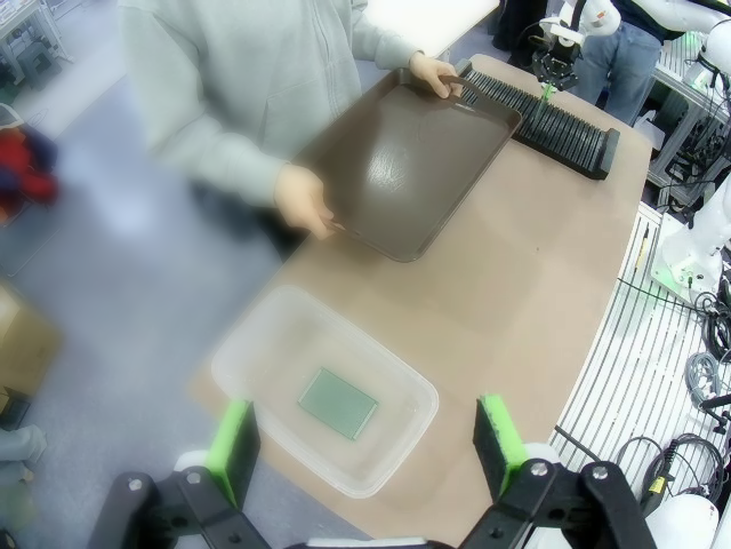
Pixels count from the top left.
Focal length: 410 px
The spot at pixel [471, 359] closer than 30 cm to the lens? no
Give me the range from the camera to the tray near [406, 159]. approximately 69.5 cm
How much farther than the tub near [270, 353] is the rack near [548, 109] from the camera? approximately 23.4 cm
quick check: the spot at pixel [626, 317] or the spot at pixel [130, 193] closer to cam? the spot at pixel [626, 317]
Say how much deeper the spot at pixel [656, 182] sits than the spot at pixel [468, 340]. approximately 107.4 cm
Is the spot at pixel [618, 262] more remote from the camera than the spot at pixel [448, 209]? yes
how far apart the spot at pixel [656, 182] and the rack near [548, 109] approximately 137.6 cm
